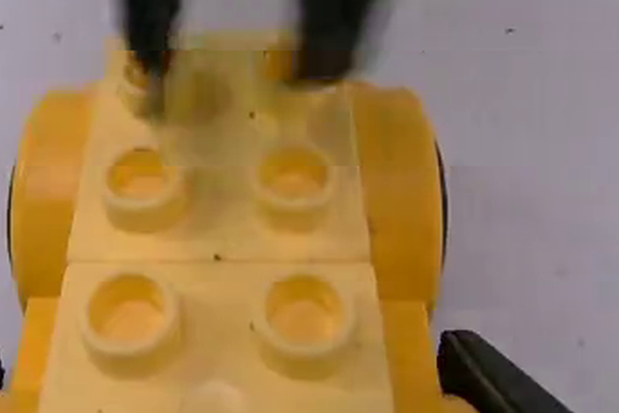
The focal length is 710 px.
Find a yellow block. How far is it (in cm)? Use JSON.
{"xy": [217, 397], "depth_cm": 6.5}
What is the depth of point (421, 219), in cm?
9.0
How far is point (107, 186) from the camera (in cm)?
8.0
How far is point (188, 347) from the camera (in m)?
0.068
